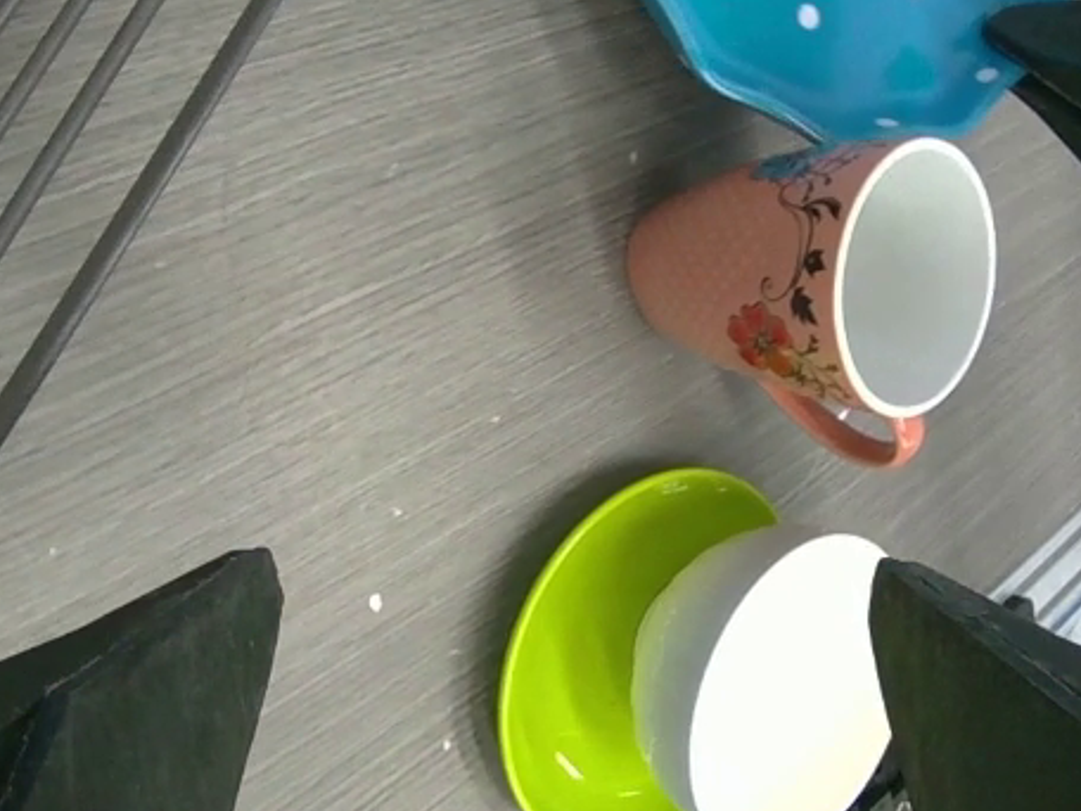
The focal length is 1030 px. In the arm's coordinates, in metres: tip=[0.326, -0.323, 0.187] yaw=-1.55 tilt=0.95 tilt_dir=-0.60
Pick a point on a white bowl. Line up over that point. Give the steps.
White bowl: pixel (759, 710)
Where the gripper would land: (183, 440)
Gap right in the image: about 0.165 m
Gap up in the image: about -0.099 m
Image right, in the arm's axes = (cos(yaw), sin(yaw)) = (cos(-1.55), sin(-1.55)) = (0.021, -1.000)
Image up, in the arm's axes = (-sin(yaw), cos(yaw)) = (1.000, 0.021)
Move = gap right * image right + gap up * image up = 0.165 * (0.021, -1.000) + (-0.099) * (1.000, 0.021) = (-0.096, -0.167) m
Goal = tip + move = (0.326, -0.323) + (-0.096, -0.167) = (0.230, -0.490) m
Length of the move = sqrt((-0.096)^2 + (-0.167)^2) = 0.193 m
Lined up to begin with (within 0.02 m)? 0.193 >= 0.02, so no
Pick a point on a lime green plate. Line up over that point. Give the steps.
Lime green plate: pixel (598, 809)
Where the gripper would land: (183, 440)
Gap right in the image: about 0.145 m
Gap up in the image: about -0.154 m
Image right, in the arm's axes = (cos(yaw), sin(yaw)) = (cos(-1.55), sin(-1.55)) = (0.021, -1.000)
Image up, in the arm's axes = (-sin(yaw), cos(yaw)) = (1.000, 0.021)
Move = gap right * image right + gap up * image up = 0.145 * (0.021, -1.000) + (-0.154) * (1.000, 0.021) = (-0.151, -0.148) m
Goal = tip + move = (0.326, -0.323) + (-0.151, -0.148) = (0.175, -0.471) m
Length of the move = sqrt((-0.151)^2 + (-0.148)^2) = 0.211 m
Lined up to begin with (within 0.02 m)? 0.211 >= 0.02, so no
